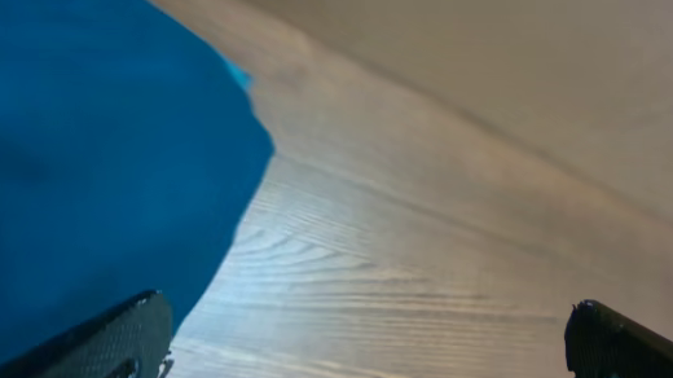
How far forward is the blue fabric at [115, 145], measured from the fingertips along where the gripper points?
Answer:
~19.0 cm
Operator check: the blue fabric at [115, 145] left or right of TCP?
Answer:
Left
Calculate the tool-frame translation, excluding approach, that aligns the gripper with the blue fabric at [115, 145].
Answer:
17.4 cm to the left and 4.0 cm down
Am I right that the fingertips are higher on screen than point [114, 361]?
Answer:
Yes
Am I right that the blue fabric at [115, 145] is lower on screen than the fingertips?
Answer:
No
